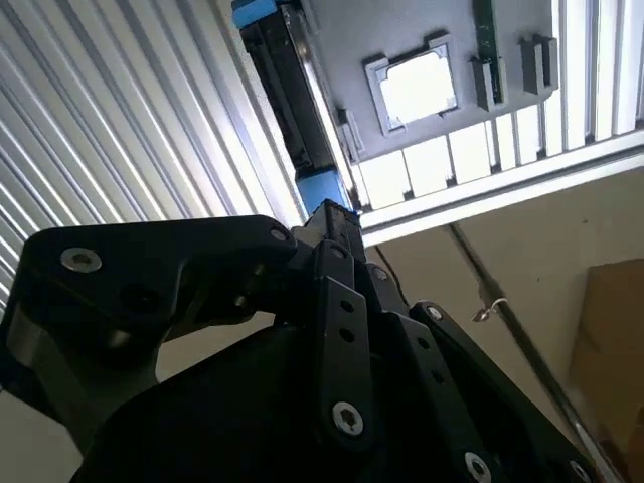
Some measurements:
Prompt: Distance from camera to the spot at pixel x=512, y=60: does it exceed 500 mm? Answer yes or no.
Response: no

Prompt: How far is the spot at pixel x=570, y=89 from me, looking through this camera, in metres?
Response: Looks like 0.311 m.

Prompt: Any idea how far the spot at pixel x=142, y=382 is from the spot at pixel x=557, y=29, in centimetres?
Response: They're about 35.0 cm apart.

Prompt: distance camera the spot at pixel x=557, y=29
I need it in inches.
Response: 11.4 in from the camera.

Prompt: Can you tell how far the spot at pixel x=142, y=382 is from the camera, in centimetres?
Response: Somewhere near 7.0 cm.

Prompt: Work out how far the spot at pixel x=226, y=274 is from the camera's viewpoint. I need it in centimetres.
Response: Close to 10.1 cm.

